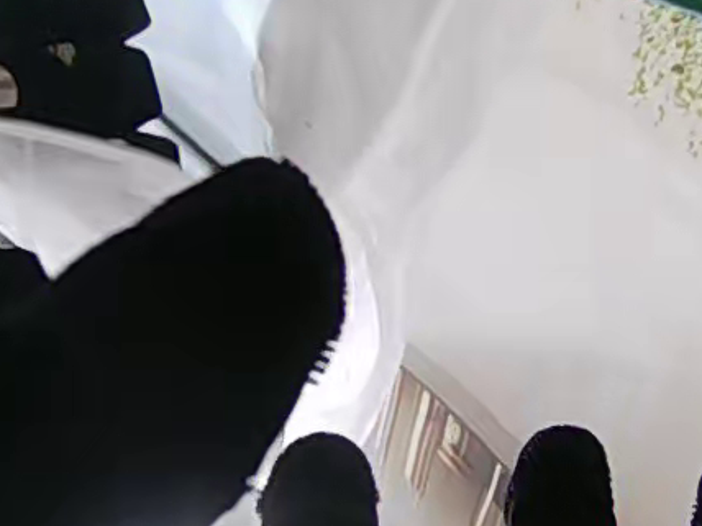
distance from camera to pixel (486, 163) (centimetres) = 92.0
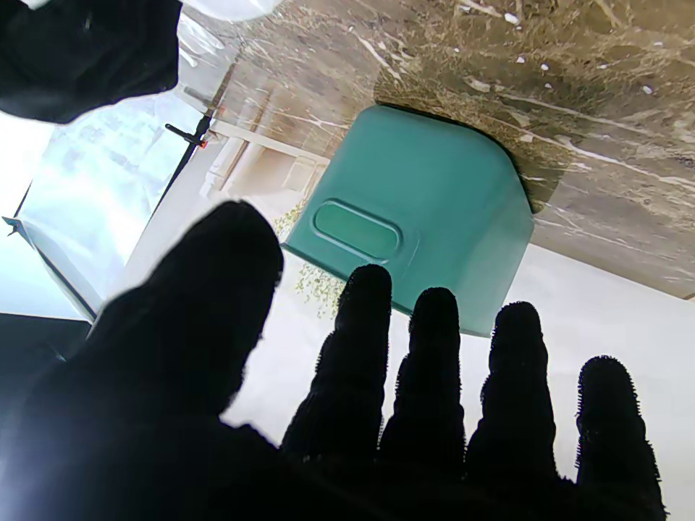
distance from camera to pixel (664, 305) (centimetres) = 46.9
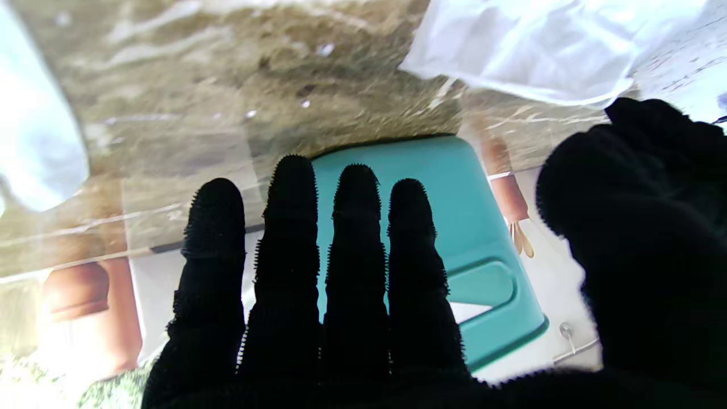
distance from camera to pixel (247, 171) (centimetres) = 20.6
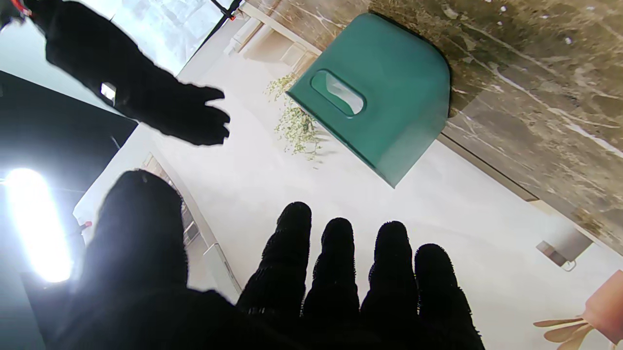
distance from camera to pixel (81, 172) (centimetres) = 286.2
